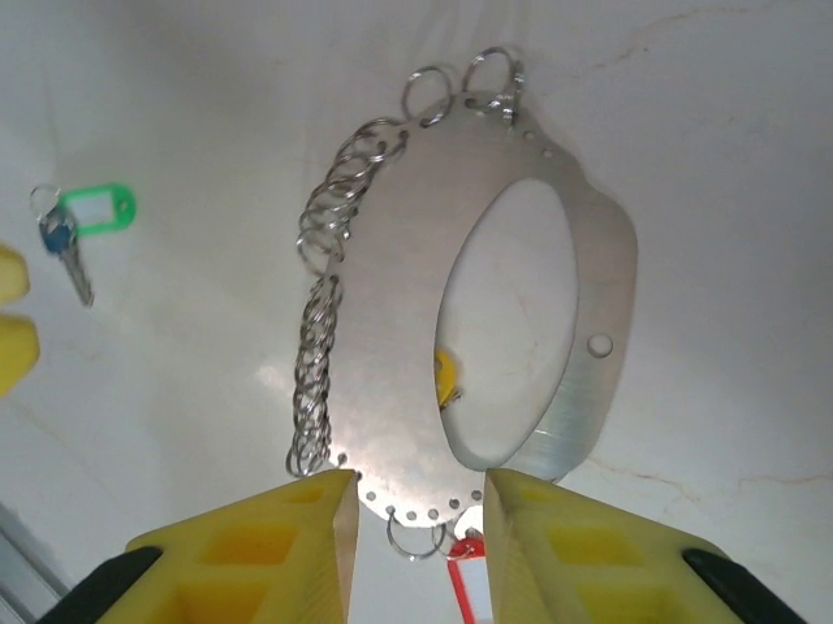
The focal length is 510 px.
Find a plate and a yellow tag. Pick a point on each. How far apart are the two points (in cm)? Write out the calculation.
Plate: pixel (391, 338), depth ≈ 21.4 cm
Yellow tag: pixel (445, 375), depth ≈ 20.6 cm
Offset in the image plane ≈ 2.7 cm
Depth offset = 21.4 - 20.6 = 0.8 cm
Straight-line distance = sqrt(offset in the image plane^2 + depth offset^2) = sqrt(2.7^2 + 0.8^2) = 2.8 cm
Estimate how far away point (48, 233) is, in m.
0.263
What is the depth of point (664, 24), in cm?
18.1
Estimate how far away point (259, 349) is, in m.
0.232
